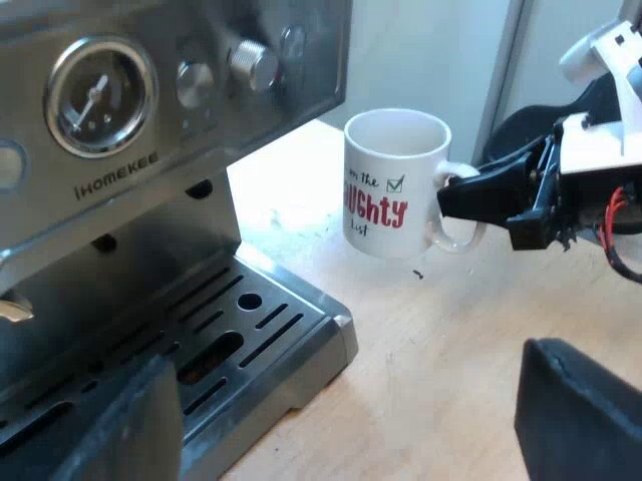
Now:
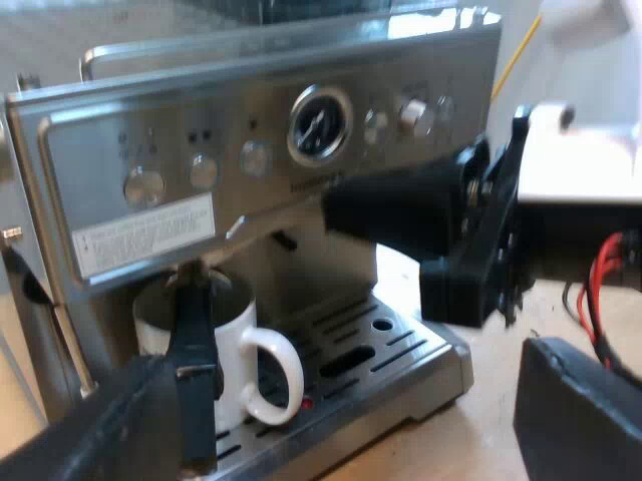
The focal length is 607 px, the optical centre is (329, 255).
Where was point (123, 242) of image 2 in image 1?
out of view
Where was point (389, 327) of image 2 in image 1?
[258, 303]
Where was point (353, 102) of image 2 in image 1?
[152, 54]
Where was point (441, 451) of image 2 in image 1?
[330, 437]
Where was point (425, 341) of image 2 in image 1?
[301, 316]
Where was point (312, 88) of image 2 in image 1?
[79, 43]
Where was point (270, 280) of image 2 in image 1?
[96, 272]
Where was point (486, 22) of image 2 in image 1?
out of view
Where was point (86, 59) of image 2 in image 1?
out of view
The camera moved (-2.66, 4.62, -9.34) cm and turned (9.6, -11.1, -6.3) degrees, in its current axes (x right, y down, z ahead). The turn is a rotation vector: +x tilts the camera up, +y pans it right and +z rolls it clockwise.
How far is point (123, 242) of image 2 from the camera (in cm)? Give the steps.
Match in image 1: out of view, so can't triangulate
Depth ≈ 28.6 cm
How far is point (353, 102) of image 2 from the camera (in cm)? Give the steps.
Match in image 1: (152, 54)
Lens distortion: small
Corrected for the turn = (152, 54) rotated by (-9.6, 11.1, 6.3) degrees = (295, 156)
Parallax in x = 295 - 353 = -58 px
Pixels from centre = 295 - 329 = -34 px
Depth = (focal length · move right - pixels from centre · move ahead) / parallax = (607 · (-2.66) - (-34) · (-9.34)) / (-58) = (-1614.62 - 317.56) / (-58) = -1932.18 / (-58) = 33.3 cm
